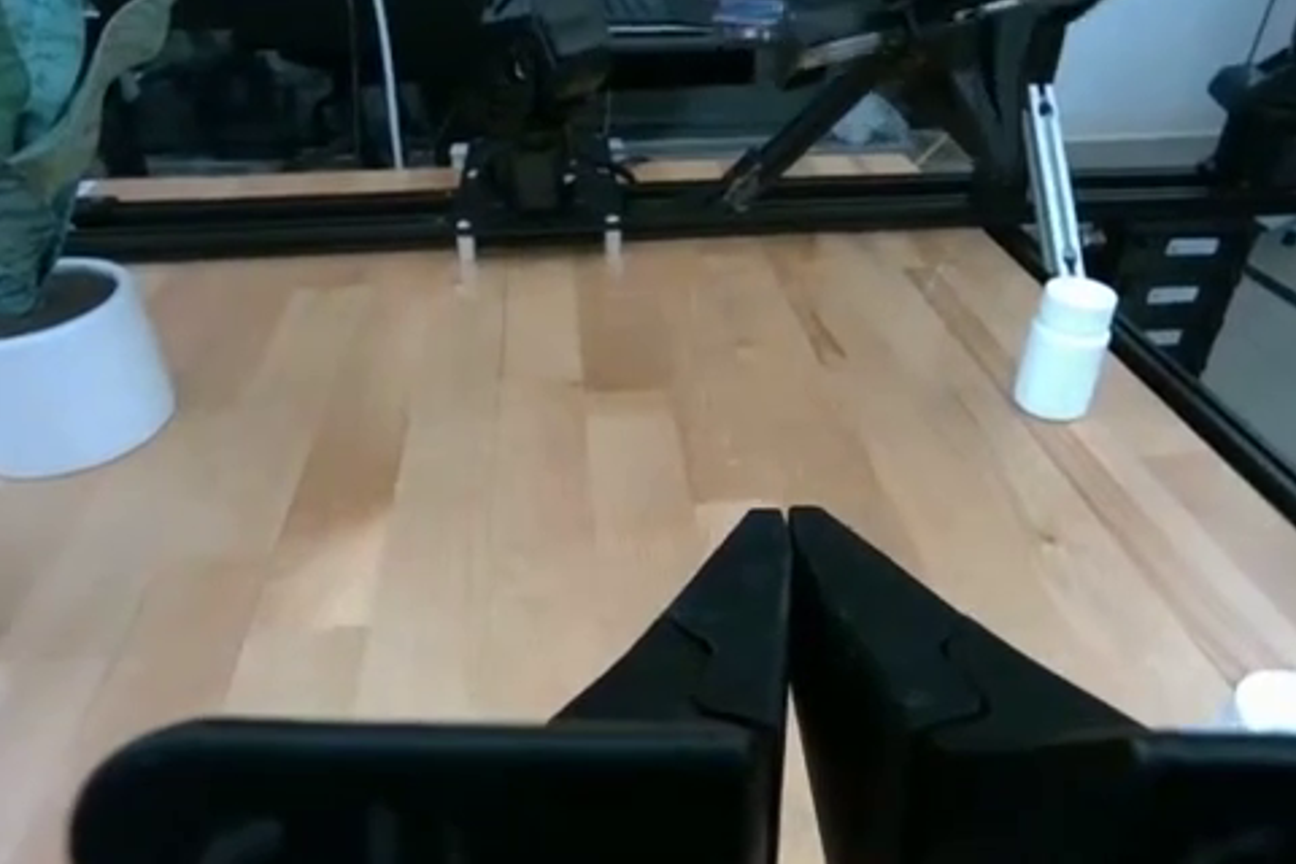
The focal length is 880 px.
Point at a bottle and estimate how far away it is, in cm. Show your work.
Pixel: (1081, 303)
Edge pixels: (1044, 420), (1086, 280)
Span in the image = √((1086 − 1044)² + (420 − 280)²) = 146 px
Actual span ≈ 7.8 cm
Depth = focal length × actual span ÷ span in the image = 880 × 7.8 ÷ 146 = 47.0 cm
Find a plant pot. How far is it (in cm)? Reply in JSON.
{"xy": [55, 398], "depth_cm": 40.0}
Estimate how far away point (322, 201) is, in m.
0.67
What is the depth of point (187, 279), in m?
0.60
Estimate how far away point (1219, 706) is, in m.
0.32
